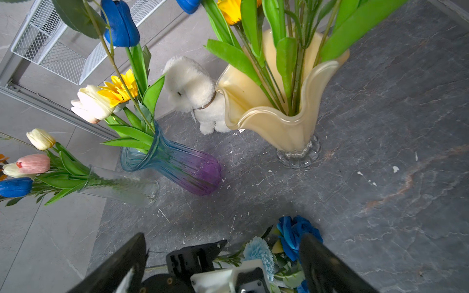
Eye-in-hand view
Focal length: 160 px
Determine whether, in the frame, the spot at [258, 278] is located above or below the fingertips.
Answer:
below
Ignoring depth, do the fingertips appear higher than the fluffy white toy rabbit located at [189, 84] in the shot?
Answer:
no
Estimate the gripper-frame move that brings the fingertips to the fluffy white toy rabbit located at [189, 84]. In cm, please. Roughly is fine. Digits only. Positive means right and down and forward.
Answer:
(-8, -4, 30)
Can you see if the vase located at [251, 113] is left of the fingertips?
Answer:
no
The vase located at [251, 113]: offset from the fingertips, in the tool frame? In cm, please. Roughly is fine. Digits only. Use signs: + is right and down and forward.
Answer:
(3, -4, 11)
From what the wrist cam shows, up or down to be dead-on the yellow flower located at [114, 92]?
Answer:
up
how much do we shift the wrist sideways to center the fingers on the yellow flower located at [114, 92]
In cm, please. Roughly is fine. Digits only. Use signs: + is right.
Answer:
-17
